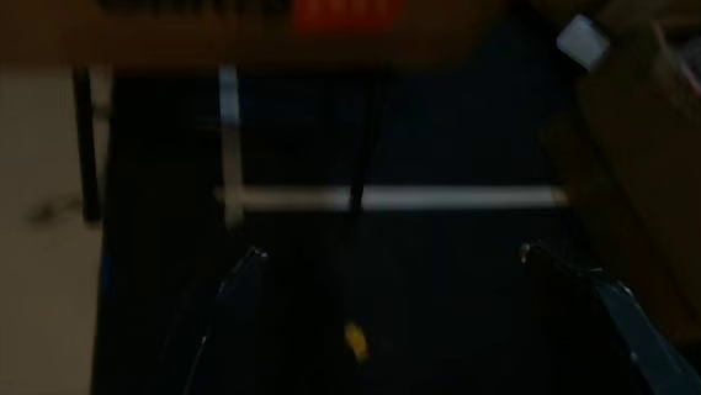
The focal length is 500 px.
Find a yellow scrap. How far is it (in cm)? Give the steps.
Position in the image: (354, 341)
Endpoints: (350, 322), (363, 362)
Size in pixels = sqrt((363 - 350)^2 + (362 - 322)^2) = 42 px
Actual size ≈ 6.1 cm
Distance from the camera = focal length * actual size / size in pixels = 500 * 6.1 / 42 = 72.6 cm
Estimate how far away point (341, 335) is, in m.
0.751
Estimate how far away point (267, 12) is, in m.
0.371
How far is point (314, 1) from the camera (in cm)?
37.3
